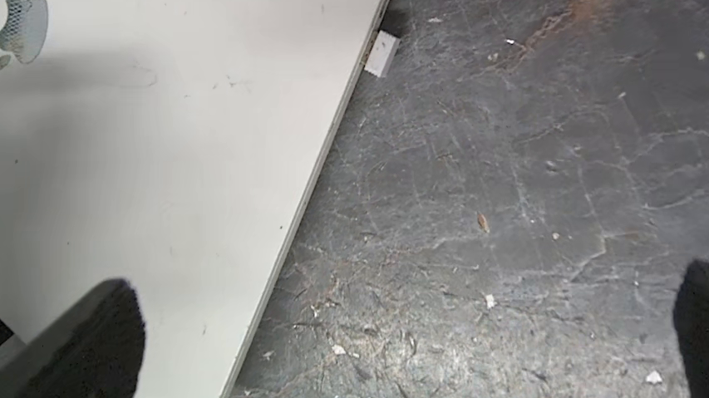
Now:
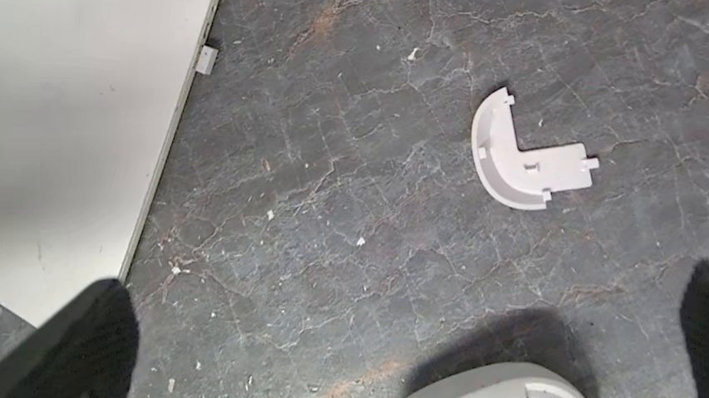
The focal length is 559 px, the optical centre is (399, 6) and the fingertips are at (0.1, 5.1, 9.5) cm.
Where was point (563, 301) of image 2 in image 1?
out of view
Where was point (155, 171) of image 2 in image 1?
[304, 209]
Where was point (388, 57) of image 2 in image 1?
out of view
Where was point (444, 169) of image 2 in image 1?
out of view
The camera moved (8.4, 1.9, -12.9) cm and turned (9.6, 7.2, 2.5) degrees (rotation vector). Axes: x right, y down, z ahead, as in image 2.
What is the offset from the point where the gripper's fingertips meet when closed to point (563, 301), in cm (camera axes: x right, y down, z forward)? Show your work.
Match in image 1: out of view, so can't triangulate
Depth ≈ 26.4 cm
Right of the camera ≈ 7.8 cm
Down from the camera ≈ 13.0 cm
From the fingertips = (right, down, depth) - fingertips = (7.8, 13.0, 26.4) - (0.1, 5.1, 9.5) = (7.7, 7.9, 16.9) cm
Between the fingers? no
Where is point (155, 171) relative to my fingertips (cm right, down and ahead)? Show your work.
Match in image 1: (304, 209)
Lens distortion: small
Corrected for the turn = (304, 209) rotated by (-9.6, -7.2, -2.5) degrees = (231, 338)
Shift in y = 338 - 171 = 167 px
Pixels from centre = 338 - 6 = 332 px
Depth = (focal length * move down - pixels from centre * move ahead) / shift = (559 * 1.9 - 332 * (-12.9)) / 167 = (1062.1 - (-4282.8)) / 167 = 5344.9 / 167 = 32.0 cm
Right of the camera ≈ -14.0 cm
Down from the camera ≈ 8.8 cm
From the fingertips = (right, down, depth) - fingertips = (-14.0, 8.8, 32.0) - (0.1, 5.1, 9.5) = (-14.1, 3.7, 22.5) cm
Between the fingers? no
